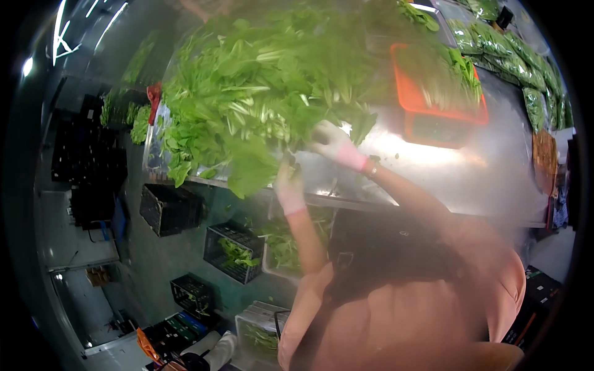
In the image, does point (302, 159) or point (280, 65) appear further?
point (302, 159)

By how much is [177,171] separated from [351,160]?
0.689 metres

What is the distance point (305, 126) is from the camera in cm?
34.5

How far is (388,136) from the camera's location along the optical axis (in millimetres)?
501

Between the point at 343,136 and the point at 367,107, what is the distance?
0.695 ft

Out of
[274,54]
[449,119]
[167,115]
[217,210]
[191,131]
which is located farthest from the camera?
[217,210]

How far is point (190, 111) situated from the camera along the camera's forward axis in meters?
0.519

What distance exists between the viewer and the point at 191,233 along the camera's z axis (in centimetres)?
164.2

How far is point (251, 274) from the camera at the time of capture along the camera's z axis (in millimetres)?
1257

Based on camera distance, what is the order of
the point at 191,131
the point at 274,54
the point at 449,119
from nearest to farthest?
the point at 449,119 → the point at 274,54 → the point at 191,131

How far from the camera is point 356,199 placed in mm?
516

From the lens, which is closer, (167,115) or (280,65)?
(280,65)

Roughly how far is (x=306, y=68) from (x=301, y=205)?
1.239 feet

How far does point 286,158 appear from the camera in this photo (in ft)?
1.475

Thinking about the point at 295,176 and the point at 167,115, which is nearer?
the point at 295,176

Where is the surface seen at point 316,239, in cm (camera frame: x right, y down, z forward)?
(6.6, 13.7, 43.9)

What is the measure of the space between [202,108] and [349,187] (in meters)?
0.517

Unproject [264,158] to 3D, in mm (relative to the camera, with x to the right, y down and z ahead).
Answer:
(-57, -55, 432)

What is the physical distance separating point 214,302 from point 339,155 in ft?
6.205

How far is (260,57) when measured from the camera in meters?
0.466

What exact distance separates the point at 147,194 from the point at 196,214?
1.650 ft

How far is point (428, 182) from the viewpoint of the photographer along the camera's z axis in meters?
0.441

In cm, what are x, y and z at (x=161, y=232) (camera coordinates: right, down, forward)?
(-101.9, 39.8, 123.8)
